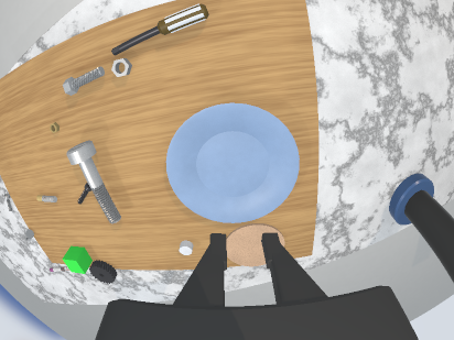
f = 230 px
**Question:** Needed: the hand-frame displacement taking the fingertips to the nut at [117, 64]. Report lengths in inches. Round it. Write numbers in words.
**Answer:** left: five inches; up: four inches; forward: five inches

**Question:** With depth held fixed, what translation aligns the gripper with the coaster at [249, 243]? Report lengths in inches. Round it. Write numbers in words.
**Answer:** right: one inch; down: five inches

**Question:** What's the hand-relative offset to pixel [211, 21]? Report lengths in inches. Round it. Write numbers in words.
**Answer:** left: one inch; up: six inches; forward: five inches

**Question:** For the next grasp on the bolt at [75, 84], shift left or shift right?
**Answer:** left

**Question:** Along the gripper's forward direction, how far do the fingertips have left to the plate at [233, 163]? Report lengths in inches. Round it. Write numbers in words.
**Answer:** five inches

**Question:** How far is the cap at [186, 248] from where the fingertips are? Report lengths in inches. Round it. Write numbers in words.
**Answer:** eight inches

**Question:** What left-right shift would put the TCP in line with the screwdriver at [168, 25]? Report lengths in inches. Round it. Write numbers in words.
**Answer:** left: three inches

